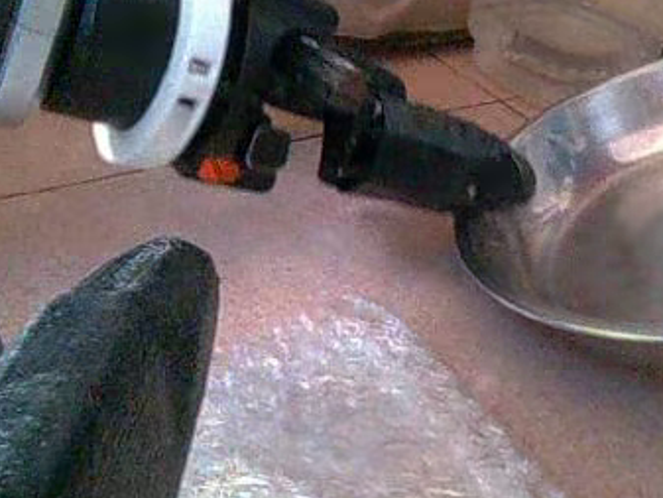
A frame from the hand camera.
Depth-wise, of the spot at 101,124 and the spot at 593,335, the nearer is the spot at 593,335.
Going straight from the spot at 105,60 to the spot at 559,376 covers 6 in.
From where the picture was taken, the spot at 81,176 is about 11 in away.
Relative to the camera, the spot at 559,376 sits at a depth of 9 in.
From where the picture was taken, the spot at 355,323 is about 8 in away.
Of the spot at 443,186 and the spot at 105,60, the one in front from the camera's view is the spot at 105,60.
